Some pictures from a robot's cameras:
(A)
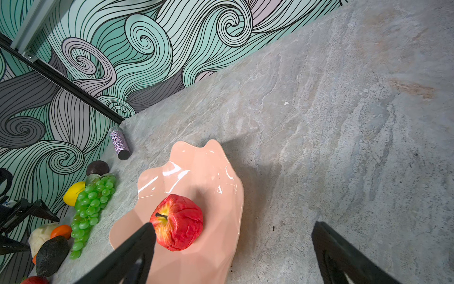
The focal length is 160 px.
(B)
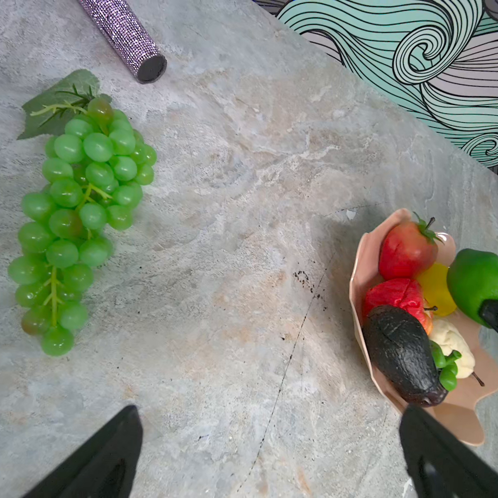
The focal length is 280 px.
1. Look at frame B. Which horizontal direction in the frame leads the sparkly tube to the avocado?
Right.
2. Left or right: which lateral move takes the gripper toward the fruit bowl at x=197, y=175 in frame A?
Left.
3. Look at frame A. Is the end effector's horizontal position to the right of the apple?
Yep.
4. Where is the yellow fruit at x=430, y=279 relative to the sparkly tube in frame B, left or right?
Right.
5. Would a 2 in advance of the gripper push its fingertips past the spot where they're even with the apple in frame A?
Nope.
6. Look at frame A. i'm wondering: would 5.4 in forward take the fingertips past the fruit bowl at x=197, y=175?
Nope.
